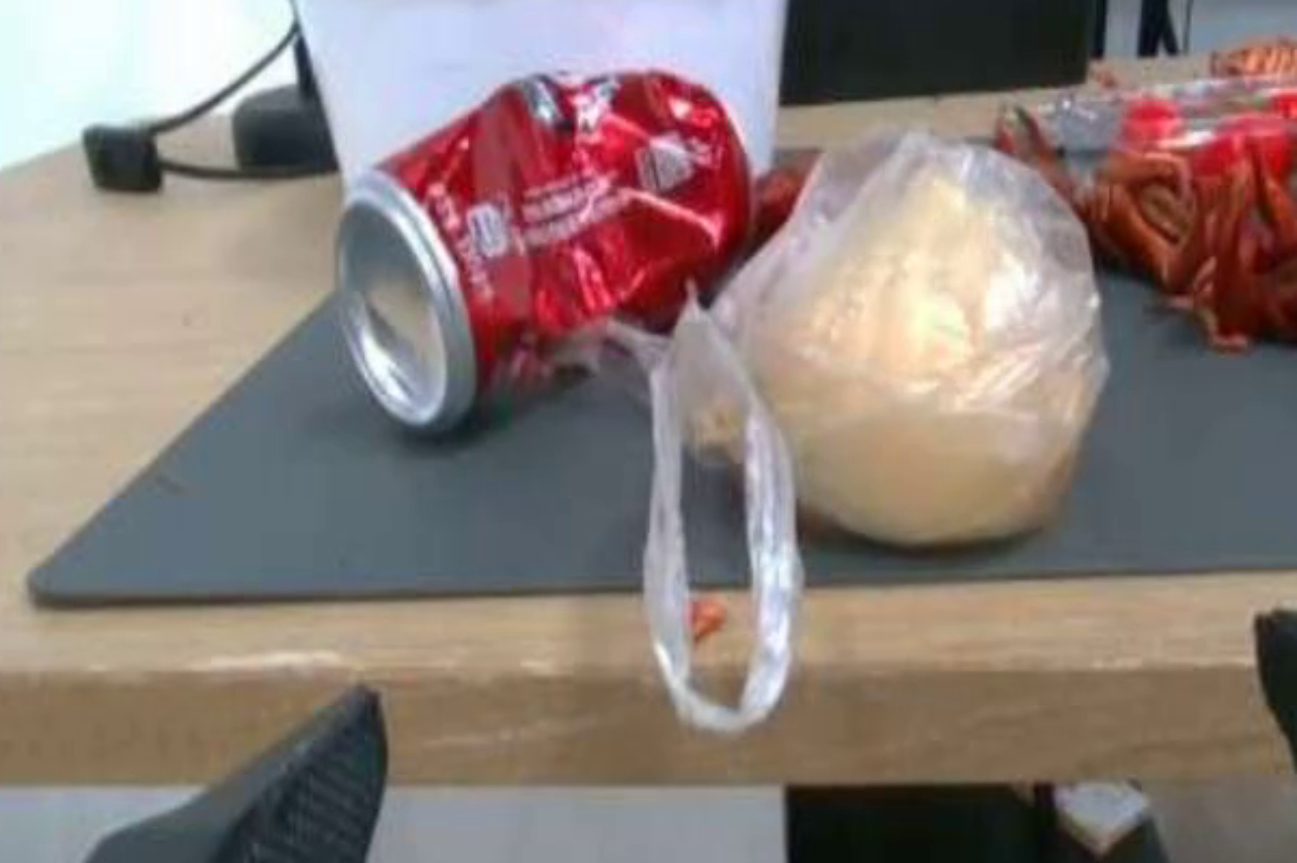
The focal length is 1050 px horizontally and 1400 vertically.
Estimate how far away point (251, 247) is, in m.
0.52
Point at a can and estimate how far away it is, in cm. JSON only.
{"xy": [566, 210], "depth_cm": 31.9}
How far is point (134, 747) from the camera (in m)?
0.25
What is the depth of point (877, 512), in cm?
23.2
